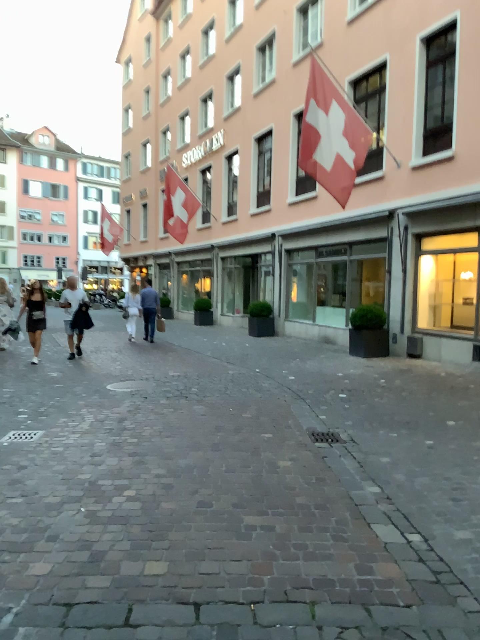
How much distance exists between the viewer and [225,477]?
3.74m

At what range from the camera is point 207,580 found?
243 centimetres

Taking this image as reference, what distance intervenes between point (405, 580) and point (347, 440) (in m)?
2.26

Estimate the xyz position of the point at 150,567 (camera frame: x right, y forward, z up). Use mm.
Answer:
(-423, 2520, -1210)

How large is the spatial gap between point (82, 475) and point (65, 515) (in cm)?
68

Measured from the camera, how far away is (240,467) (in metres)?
3.96

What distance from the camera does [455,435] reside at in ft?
15.8

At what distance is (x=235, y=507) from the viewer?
322 centimetres

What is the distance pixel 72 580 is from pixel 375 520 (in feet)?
5.62

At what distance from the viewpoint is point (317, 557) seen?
105 inches

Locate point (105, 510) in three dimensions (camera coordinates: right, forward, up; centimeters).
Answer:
(-80, 316, -117)

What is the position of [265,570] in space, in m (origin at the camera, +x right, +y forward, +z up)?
(0.12, 2.52, -1.22)

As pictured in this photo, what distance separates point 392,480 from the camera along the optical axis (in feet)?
12.4

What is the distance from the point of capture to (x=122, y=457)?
4156mm

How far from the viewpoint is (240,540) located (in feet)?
9.19
